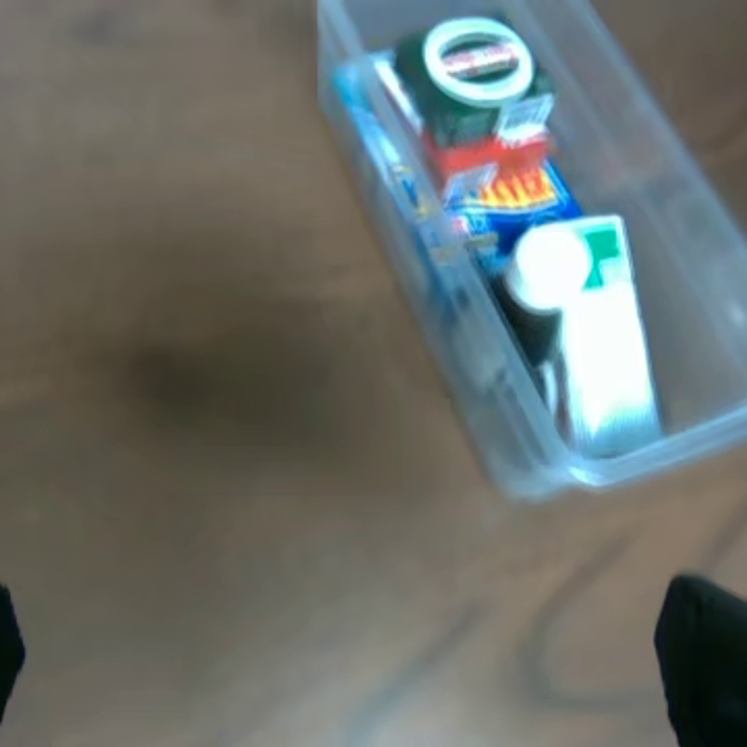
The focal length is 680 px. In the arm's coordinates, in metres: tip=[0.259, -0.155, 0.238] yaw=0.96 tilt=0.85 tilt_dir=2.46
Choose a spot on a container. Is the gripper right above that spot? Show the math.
Container: at (735, 355)
Where the gripper would land: (275, 639)
Offset right in the image ≈ 0.212 m
Offset up in the image ≈ 0.128 m
Image right, in the arm's axes = (cos(yaw), sin(yaw)) = (cos(0.96), sin(0.96)) = (0.574, 0.819)
Image up, in the arm's axes = (-sin(yaw), cos(yaw)) = (-0.819, 0.574)
Move = offset right * image right + offset up * image up = 0.212 * (0.574, 0.819) + 0.128 * (-0.819, 0.574) = (0.017, 0.247) m
Target = tip + move = (0.259, -0.155) + (0.017, 0.247) = (0.276, 0.092) m
Length of the move = sqrt(0.017^2 + 0.247^2) = 0.248 m
Lined up (within 0.02 m)? 0.248 >= 0.02, so no
